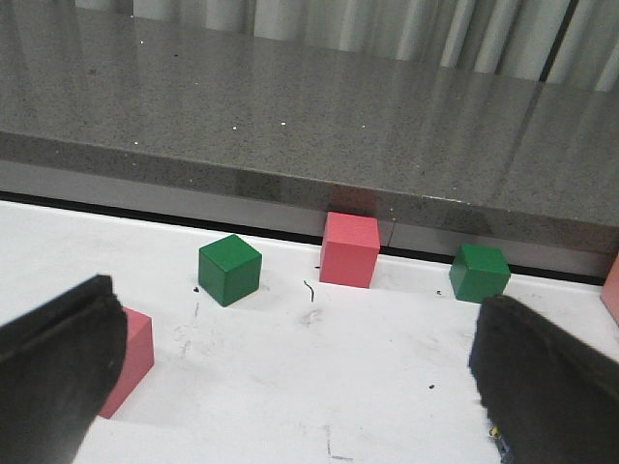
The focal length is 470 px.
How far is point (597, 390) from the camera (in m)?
0.068
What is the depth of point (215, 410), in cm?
39.3
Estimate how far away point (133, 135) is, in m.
0.579
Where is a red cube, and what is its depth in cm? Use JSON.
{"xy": [136, 353], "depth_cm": 38.5}
